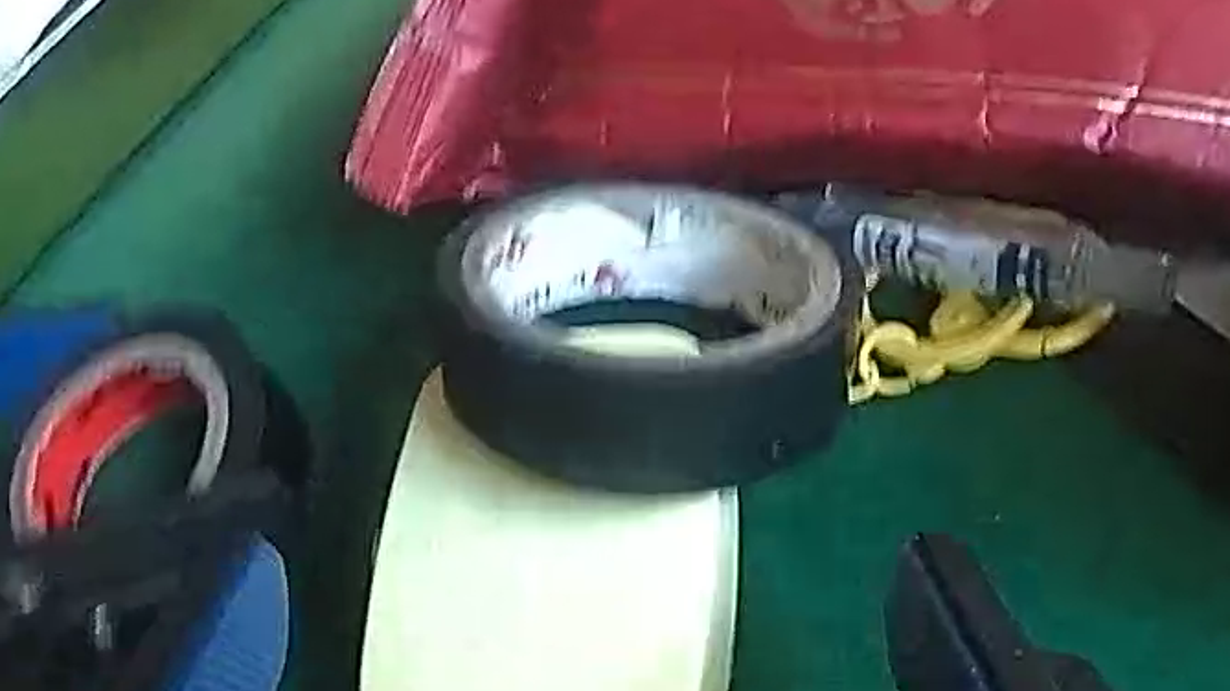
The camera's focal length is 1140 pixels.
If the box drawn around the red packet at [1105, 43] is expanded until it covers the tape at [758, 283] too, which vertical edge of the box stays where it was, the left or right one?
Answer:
Right
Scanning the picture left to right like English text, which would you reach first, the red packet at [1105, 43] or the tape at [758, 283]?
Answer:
The tape
